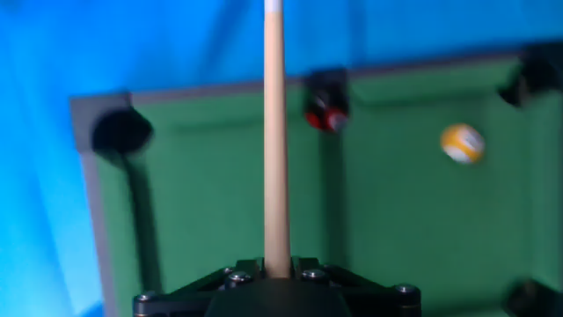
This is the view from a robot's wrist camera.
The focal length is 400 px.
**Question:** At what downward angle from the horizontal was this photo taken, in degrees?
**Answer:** 79

